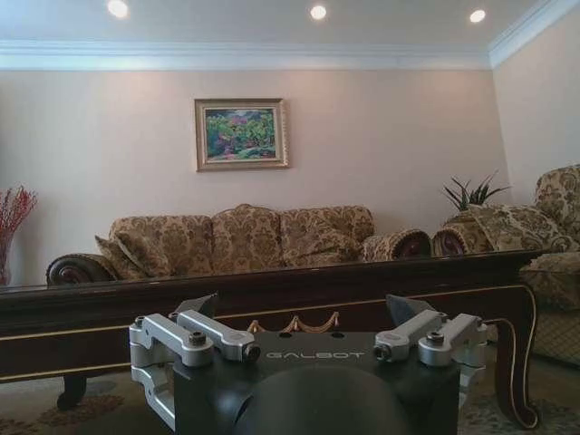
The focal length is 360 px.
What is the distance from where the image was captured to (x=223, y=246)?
2.55m

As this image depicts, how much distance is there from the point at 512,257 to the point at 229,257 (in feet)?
6.12

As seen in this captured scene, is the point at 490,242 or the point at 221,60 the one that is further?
the point at 221,60

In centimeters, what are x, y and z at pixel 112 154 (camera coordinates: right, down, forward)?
(-137.9, -53.0, 281.6)

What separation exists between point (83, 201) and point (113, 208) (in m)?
0.23

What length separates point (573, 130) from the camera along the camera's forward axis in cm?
266.5

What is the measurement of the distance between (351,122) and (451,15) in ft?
3.85

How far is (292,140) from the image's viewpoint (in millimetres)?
3042

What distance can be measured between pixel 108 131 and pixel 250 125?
114.7 cm

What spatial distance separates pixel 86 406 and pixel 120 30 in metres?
2.66

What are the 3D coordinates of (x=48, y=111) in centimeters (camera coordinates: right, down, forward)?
(-188.4, -87.4, 278.8)

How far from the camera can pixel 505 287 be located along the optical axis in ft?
3.21

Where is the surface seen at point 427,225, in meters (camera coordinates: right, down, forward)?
(1.243, 0.039, 3.094)

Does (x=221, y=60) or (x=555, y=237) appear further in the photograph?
(x=221, y=60)

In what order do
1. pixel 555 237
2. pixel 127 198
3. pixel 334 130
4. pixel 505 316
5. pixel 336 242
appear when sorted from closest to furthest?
1. pixel 505 316
2. pixel 555 237
3. pixel 336 242
4. pixel 127 198
5. pixel 334 130

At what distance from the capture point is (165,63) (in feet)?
9.75

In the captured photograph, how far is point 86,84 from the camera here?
286.2 cm

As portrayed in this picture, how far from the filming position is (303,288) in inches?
35.00

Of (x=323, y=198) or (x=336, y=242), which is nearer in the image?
(x=336, y=242)

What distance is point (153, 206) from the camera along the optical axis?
110.54 inches

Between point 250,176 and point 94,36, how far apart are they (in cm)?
166.0

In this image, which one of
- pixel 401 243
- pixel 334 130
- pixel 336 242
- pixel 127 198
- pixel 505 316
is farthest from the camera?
pixel 334 130

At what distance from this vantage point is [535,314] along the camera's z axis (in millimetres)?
990
